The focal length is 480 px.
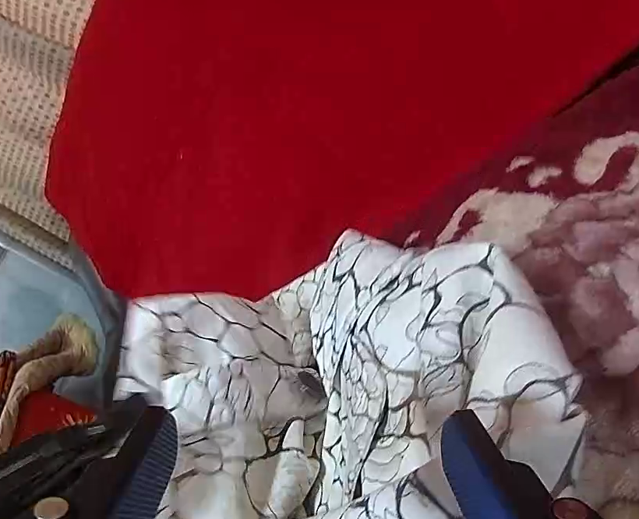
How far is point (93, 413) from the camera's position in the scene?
3.097ft

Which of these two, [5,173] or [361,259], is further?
[5,173]

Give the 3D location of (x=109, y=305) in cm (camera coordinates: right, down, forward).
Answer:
(-55.5, 11.9, 117.7)

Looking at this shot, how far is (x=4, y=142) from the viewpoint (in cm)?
106.2

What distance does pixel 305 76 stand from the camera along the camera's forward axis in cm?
45.3

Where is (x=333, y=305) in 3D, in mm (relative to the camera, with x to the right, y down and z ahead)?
(8, 28, 292)

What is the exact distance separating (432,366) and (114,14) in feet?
2.19

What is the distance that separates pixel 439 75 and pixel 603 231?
0.20 metres

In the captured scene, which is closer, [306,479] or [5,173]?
[306,479]

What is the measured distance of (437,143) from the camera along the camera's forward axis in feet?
1.26

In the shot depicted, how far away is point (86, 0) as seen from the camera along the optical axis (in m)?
0.78

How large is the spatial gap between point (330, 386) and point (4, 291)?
136.3 centimetres

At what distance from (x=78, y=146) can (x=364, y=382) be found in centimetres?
78.6

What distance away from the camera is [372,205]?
0.45 metres

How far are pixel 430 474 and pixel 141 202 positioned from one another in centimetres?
69.6

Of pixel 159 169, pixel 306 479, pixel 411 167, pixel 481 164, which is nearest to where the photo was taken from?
pixel 306 479

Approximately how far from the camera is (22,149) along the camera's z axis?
108.0 cm

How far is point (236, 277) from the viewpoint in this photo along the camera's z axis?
0.63m

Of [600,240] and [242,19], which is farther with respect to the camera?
[242,19]

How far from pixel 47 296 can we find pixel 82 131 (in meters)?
0.76

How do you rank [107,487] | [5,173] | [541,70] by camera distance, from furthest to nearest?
[5,173] > [541,70] > [107,487]

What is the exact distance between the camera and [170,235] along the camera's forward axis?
0.71 metres

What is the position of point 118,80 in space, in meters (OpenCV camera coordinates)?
(-0.302, -0.275, 0.646)
